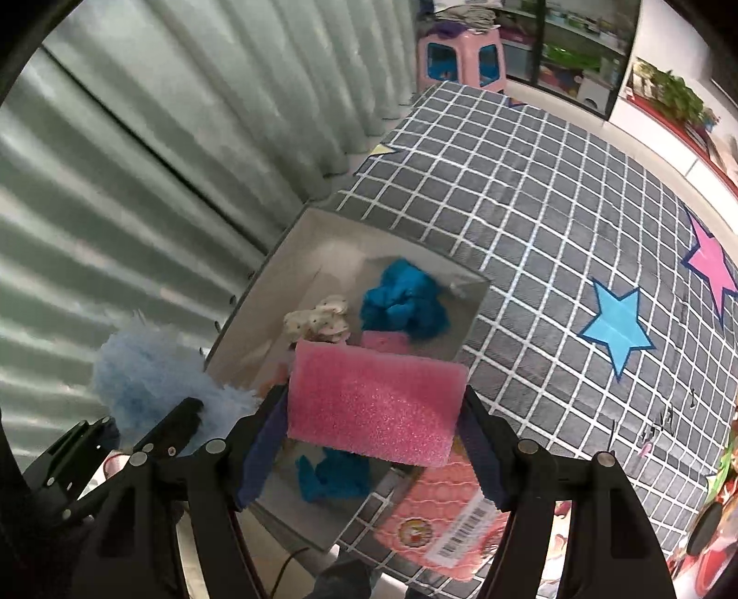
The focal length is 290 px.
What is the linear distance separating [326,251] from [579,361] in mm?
339

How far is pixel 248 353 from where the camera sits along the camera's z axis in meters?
0.305

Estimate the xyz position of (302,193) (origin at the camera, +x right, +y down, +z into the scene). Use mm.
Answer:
(-249, -404, 1012)

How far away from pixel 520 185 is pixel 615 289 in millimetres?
195

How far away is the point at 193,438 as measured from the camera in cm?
12.4

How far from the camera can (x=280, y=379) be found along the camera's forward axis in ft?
0.913

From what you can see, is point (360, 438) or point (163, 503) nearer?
point (163, 503)

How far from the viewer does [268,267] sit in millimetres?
276

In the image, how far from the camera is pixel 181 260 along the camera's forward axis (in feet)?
2.321

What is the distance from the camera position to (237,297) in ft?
3.249

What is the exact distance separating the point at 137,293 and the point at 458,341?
80.8 cm

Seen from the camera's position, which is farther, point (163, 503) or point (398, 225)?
point (398, 225)

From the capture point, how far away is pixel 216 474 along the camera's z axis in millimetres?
60

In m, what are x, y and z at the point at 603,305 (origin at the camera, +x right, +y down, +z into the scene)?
(0.293, 0.003, 0.270)

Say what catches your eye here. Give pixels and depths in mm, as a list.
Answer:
- blue cloth (404, 302): 284 mm
- blue star (617, 327): 256 mm
- pink sponge (376, 406): 100 mm

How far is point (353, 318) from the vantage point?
330mm

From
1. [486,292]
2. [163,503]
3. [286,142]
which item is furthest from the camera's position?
[286,142]

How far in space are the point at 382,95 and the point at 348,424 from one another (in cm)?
131.4
